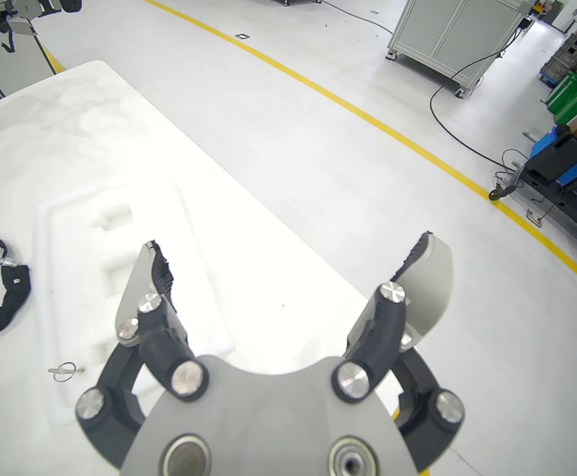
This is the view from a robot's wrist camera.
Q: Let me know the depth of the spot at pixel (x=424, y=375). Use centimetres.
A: 8.1 centimetres
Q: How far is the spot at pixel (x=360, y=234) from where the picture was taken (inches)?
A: 44.4 inches
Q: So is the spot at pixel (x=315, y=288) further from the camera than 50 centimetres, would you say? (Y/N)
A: N
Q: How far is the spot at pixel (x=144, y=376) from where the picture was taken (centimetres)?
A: 23.0 centimetres
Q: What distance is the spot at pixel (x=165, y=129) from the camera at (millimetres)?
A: 437 millimetres
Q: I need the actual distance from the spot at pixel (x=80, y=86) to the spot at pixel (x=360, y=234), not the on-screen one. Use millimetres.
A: 1146 millimetres
